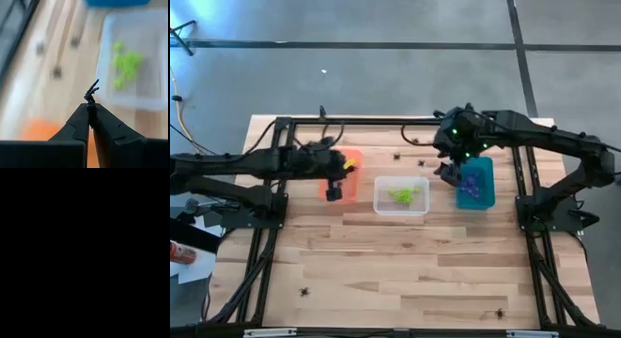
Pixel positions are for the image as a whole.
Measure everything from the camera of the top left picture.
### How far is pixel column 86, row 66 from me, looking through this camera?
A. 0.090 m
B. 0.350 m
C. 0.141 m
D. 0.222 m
B. 0.350 m

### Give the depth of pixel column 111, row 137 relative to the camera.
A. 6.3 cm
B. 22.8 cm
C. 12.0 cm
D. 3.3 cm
A. 6.3 cm

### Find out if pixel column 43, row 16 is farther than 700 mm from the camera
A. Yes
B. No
B. No

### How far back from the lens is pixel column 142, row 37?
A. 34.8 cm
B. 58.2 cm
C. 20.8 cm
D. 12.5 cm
A. 34.8 cm

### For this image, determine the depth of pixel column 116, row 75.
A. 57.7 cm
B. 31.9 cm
B. 31.9 cm

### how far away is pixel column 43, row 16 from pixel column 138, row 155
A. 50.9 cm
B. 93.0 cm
A. 50.9 cm

